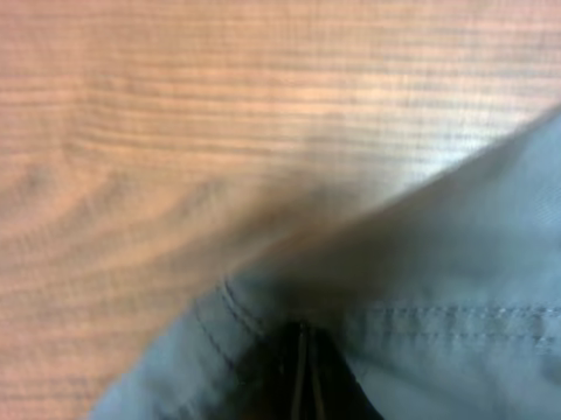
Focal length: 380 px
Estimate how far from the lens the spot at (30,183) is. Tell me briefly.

Around 5.3 in.

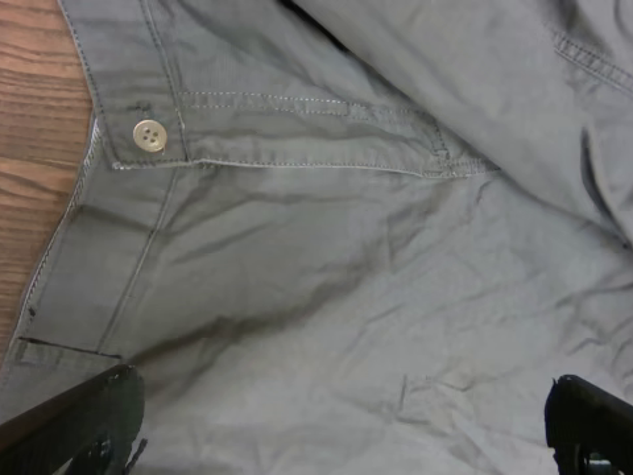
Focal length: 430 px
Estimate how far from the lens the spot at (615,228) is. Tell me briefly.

Around 12.3 in.

